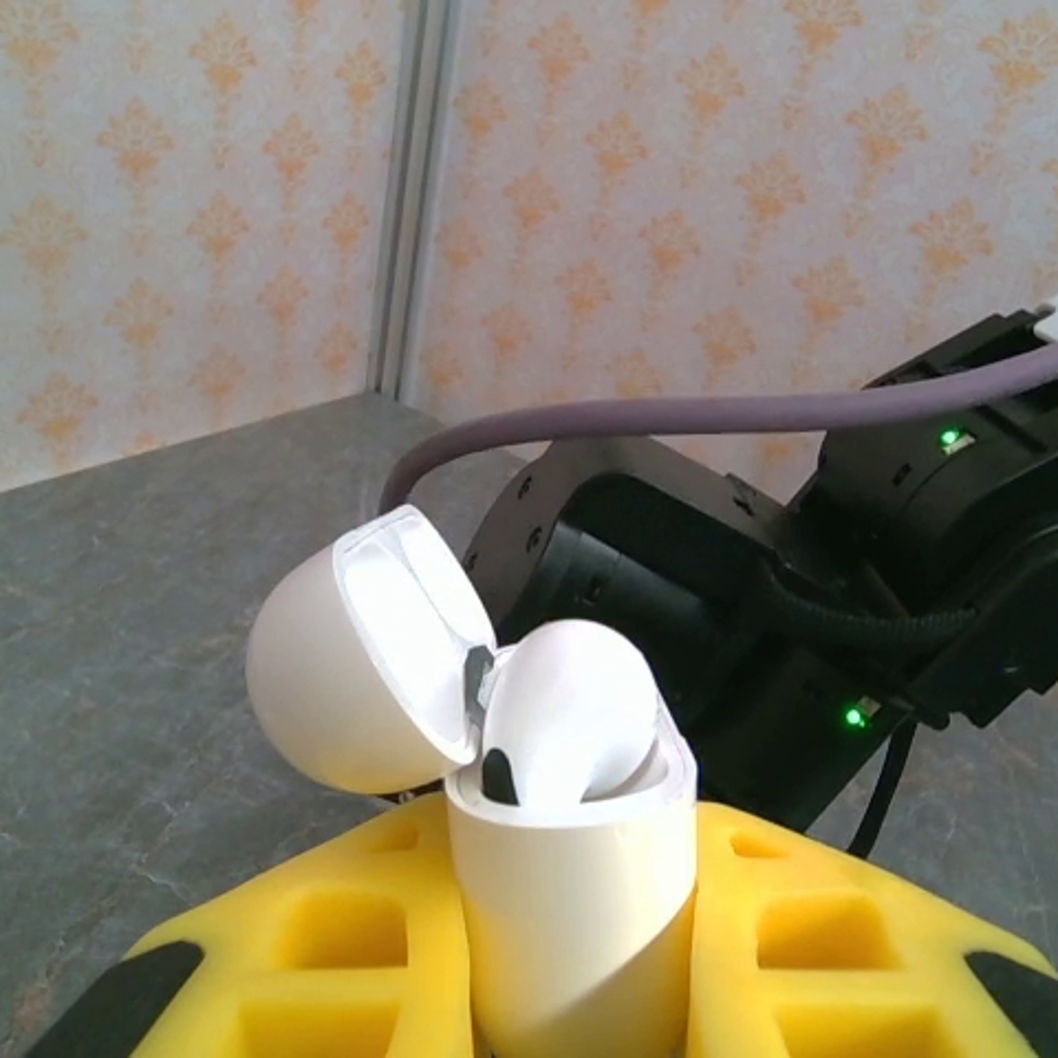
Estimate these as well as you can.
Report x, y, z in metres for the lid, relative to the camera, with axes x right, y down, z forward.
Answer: (-0.018, 0.010, 0.076)
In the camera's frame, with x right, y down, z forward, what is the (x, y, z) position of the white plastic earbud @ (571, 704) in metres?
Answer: (0.000, 0.014, 0.072)
